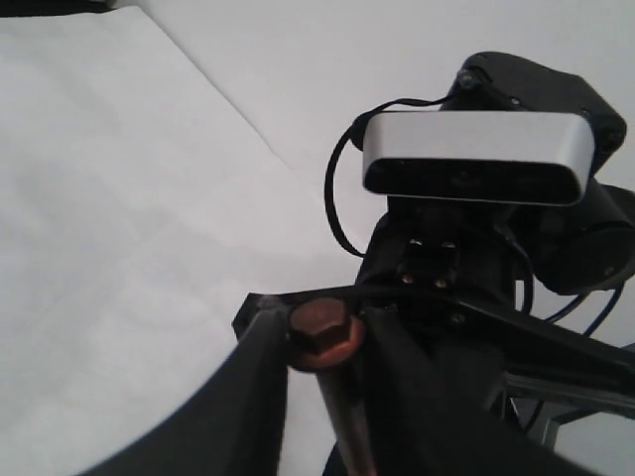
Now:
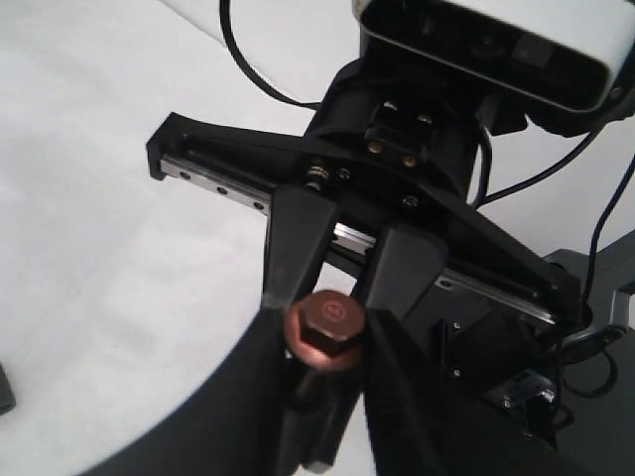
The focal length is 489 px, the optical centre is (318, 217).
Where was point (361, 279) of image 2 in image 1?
moved
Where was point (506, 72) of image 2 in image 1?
moved
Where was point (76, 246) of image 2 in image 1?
[47, 278]
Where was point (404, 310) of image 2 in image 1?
moved
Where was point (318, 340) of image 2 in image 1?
moved
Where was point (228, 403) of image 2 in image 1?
on the gripper
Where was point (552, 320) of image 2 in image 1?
moved
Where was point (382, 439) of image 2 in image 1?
on the gripper
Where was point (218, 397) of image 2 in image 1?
on the gripper
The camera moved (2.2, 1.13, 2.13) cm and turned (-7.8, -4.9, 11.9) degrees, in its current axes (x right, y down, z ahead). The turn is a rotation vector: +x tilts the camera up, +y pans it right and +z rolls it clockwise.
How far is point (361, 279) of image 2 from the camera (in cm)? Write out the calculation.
Match in image 1: it moved, so can't triangulate
Depth by eye: about 15.0 cm
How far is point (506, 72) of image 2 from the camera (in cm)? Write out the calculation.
Match in image 1: it moved, so can't triangulate
Depth by eye: about 13.9 cm
